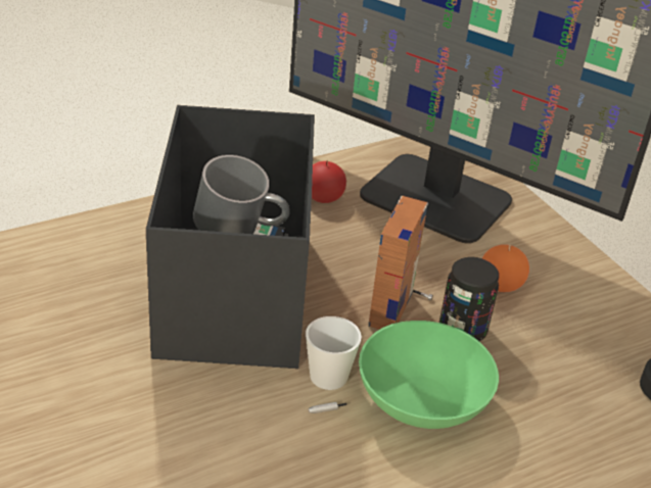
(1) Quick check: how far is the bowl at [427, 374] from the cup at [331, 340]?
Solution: approximately 0.5 feet
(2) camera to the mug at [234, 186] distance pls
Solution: approximately 4.5 feet
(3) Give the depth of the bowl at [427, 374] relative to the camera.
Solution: approximately 4.5 feet
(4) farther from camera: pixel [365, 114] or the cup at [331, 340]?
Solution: pixel [365, 114]
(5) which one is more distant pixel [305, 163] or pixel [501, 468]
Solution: pixel [305, 163]
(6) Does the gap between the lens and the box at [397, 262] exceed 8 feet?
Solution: no
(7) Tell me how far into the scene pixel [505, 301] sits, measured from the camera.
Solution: approximately 5.0 feet
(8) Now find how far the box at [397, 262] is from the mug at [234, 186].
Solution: approximately 0.8 feet
